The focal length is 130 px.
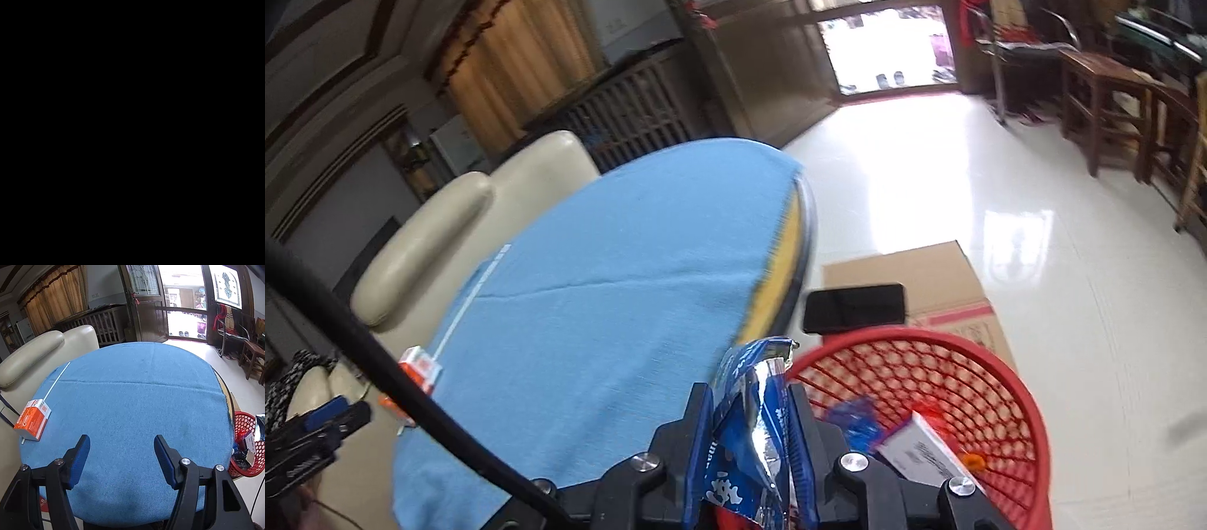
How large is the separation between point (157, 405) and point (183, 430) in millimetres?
104

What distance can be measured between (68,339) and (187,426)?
33.95 inches

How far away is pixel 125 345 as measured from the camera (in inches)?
29.39

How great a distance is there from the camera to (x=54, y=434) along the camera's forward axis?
31.7 centimetres

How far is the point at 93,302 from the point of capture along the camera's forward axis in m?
2.119

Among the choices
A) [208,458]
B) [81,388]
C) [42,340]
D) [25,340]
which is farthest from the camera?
[25,340]

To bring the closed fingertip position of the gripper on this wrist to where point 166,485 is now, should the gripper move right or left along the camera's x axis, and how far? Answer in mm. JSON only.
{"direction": "right", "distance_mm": 82}

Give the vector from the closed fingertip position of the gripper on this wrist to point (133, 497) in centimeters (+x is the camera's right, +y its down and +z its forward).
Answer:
(1.9, 14.6, 5.6)

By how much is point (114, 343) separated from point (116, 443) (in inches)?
84.82

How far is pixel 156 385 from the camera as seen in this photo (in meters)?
0.415

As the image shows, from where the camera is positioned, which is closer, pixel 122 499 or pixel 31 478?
pixel 31 478

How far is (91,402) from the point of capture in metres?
0.399

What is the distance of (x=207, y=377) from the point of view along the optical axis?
415 millimetres

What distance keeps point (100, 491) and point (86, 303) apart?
3.214 meters

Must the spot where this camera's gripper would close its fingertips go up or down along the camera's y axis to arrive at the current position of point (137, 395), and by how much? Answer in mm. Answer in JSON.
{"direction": "up", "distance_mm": 49}

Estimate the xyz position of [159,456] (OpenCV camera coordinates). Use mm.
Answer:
(25, 52, 100)

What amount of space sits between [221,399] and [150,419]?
24.1 centimetres

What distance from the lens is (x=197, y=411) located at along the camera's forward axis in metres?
0.313

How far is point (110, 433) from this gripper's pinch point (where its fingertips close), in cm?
18.6

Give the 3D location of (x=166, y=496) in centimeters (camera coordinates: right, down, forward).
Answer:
(7.1, 18.4, 17.5)

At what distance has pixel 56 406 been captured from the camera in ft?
1.348

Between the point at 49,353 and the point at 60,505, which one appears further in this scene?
the point at 49,353

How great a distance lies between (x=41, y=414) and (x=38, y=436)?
7.7cm

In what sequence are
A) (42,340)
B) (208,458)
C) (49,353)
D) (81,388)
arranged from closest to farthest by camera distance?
1. (208,458)
2. (81,388)
3. (42,340)
4. (49,353)

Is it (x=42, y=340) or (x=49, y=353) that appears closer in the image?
(x=42, y=340)

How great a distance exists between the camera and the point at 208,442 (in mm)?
242

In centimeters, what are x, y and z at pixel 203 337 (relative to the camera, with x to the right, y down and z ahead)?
(171.5, -145.2, 239.4)
